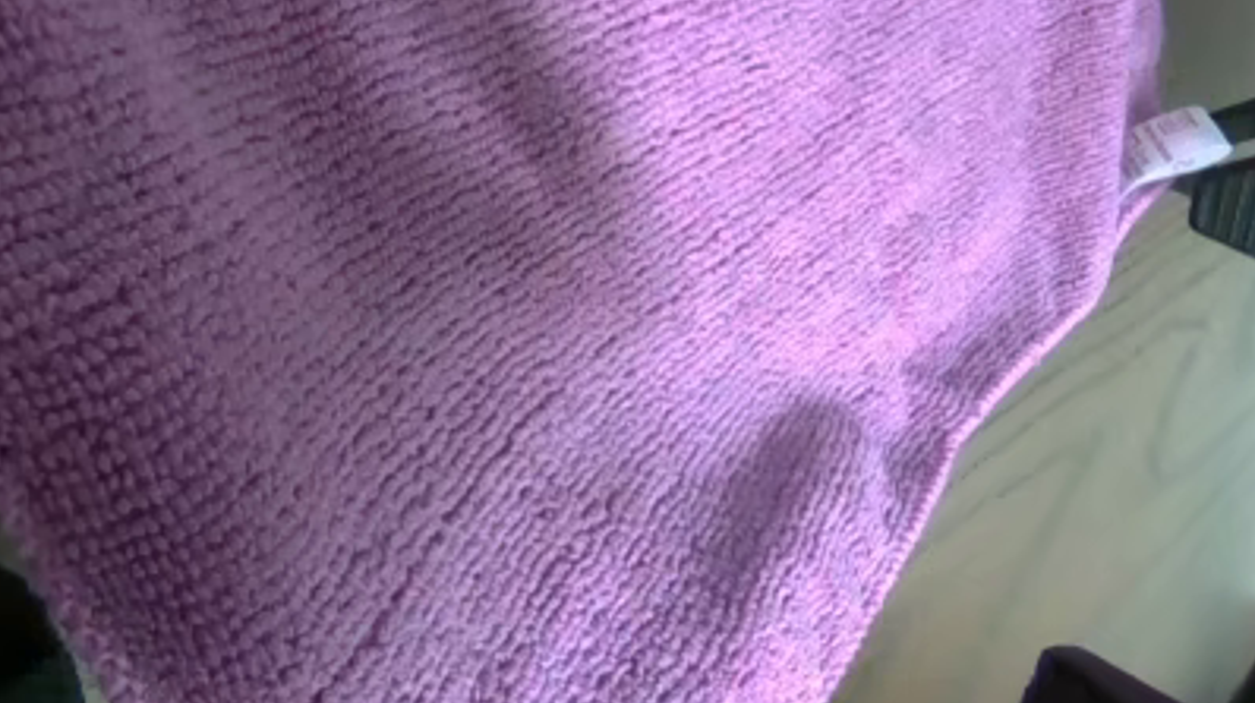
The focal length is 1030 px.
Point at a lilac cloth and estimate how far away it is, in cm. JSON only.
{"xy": [427, 156], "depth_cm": 11.2}
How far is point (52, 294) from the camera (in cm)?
7.3
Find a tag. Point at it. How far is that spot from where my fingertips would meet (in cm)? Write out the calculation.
Where the fingertips would meet: at (527, 700), depth ≈ 9.5 cm
Tag: at (1177, 143), depth ≈ 22.6 cm
Ahead = object depth - fingertip depth = 22.6 - 9.5 = 13.1 cm
Right of the fingertips ≈ 14.3 cm
Down from the fingertips ≈ -7.7 cm
Distance = √(ahead² + right² + down²) = √(13.1² + 14.3² + (-7.7)²) = 20.9 cm
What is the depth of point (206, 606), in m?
0.081
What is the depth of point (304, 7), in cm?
10.0
